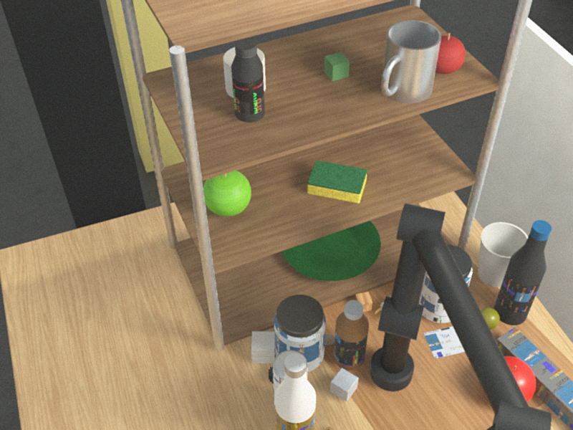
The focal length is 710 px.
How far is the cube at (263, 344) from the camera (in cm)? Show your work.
True size ≈ 5.4 cm
Endpoints: (263, 331), (263, 362)
Size in pixels = 362 − 331 = 31 px
Depth = focal length × true size ÷ size in pixels = 710 × 5.4 ÷ 31 = 123.7 cm
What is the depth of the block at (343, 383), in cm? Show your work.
True size ≈ 4.1 cm
Endpoints: (337, 395), (350, 373)
Size in pixels = √((350 − 337)² + (395 − 373)²) = 26 px
Depth = focal length × true size ÷ size in pixels = 710 × 4.1 ÷ 26 = 112.0 cm
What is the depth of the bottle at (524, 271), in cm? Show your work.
True size ≈ 5.7 cm
Endpoints: (508, 265), (541, 279)
Size in pixels = √((541 − 508)² + (279 − 265)²) = 36 px
Depth = focal length × true size ÷ size in pixels = 710 × 5.7 ÷ 36 = 112.4 cm
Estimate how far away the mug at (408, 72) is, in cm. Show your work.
True size ≈ 12.1 cm
Endpoints: (404, 102), (416, 20)
Size in pixels = √((416 − 404)² + (102 − 20)²) = 83 px
Depth = focal length × true size ÷ size in pixels = 710 × 12.1 ÷ 83 = 103.5 cm
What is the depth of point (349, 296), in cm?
131.8
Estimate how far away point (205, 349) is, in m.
1.251
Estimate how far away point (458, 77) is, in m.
1.101
